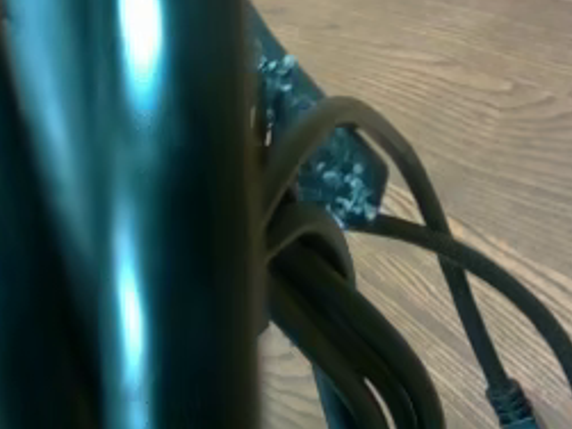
> Which one is more distant from the lens: the spot at pixel (543, 345) or the spot at pixel (317, 37)?
The spot at pixel (317, 37)
> Would the spot at pixel (420, 76) be more than 40 centimetres from the camera in this shot? Return a boolean.
True
> Guess how far the spot at pixel (493, 245) is from the lens.
Approximately 57.4 centimetres
> Could you check if the spot at pixel (418, 51) is closer to the camera than 130 centimetres? Return a boolean.
True
> Estimate the camera's range to the spot at pixel (425, 151).
Approximately 66.7 centimetres
> is the camera less than 100 centimetres away from the spot at pixel (415, 112)
Return a boolean.
True
